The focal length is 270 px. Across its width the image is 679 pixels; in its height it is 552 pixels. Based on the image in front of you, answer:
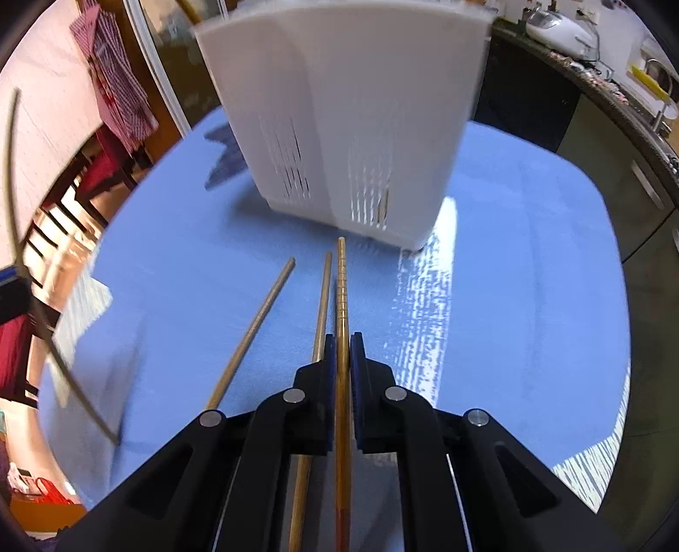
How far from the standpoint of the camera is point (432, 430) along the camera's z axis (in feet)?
0.201

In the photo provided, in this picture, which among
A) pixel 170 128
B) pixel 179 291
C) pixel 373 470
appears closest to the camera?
pixel 373 470

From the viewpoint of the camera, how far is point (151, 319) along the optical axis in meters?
0.177

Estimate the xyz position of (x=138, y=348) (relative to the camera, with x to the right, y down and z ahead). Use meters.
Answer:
(-0.163, 0.058, 0.165)

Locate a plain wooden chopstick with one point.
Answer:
(323,306)

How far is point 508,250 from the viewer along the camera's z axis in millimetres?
179

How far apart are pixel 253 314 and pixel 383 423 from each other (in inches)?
4.94

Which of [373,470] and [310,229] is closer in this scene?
[373,470]

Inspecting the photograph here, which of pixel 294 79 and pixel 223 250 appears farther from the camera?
pixel 223 250

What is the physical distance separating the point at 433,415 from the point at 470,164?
24.4cm

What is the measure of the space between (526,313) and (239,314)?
0.664ft

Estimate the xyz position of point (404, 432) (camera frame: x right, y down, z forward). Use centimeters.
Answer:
(1.8, 4.3, 6.3)

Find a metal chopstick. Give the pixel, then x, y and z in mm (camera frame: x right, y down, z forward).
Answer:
(259,314), at (-53, 25, 170)

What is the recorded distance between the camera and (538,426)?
116mm

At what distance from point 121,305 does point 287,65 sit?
238 mm

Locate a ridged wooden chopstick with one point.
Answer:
(341, 288)

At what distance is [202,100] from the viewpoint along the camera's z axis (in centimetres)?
92.2

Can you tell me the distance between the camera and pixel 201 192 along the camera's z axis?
24.0cm

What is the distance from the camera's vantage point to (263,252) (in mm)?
195

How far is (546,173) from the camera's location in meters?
0.220

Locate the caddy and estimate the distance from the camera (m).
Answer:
[350, 115], 0.105 m
